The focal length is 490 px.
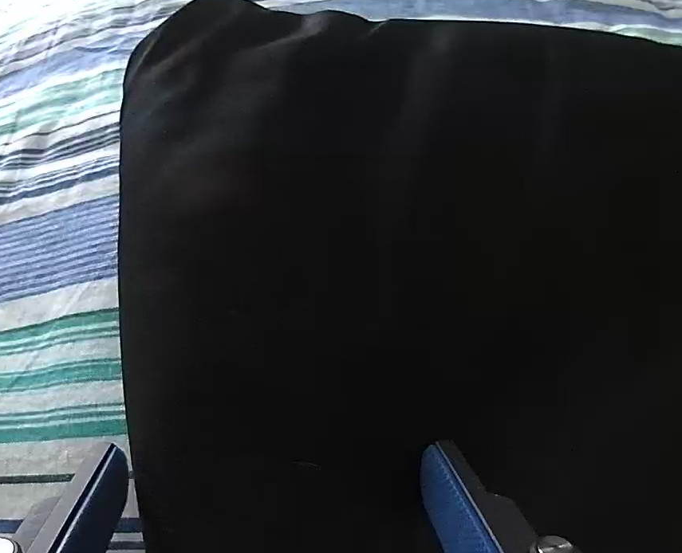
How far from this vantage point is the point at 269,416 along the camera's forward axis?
0.377ft

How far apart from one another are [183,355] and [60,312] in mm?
73

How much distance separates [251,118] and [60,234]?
0.328ft

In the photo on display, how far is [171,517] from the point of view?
101 millimetres

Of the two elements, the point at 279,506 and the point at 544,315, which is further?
the point at 544,315

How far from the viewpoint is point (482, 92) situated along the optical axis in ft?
0.525

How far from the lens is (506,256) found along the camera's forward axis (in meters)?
0.138

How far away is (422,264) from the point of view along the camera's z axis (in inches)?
5.38

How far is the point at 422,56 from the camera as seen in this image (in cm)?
16.8

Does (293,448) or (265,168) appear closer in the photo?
(293,448)

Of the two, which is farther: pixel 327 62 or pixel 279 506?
pixel 327 62

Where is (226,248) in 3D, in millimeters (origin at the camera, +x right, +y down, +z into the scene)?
(-32, -8, 135)

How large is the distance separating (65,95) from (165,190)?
195 mm

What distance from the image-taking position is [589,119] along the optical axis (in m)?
0.157

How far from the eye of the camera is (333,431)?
0.115 metres

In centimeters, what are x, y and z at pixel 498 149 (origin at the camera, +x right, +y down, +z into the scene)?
(5.2, -4.2, 15.1)

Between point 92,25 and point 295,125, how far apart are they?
31.6 cm

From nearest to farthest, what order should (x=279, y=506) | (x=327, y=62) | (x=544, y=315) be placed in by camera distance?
(x=279, y=506)
(x=544, y=315)
(x=327, y=62)

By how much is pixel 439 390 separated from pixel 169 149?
0.374ft

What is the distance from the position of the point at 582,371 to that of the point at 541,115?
3.46 inches

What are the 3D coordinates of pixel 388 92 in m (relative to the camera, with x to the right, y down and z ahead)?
(0.018, -0.064, 0.161)

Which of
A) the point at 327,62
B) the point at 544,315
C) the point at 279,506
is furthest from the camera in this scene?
the point at 327,62

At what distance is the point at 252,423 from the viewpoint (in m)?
0.114
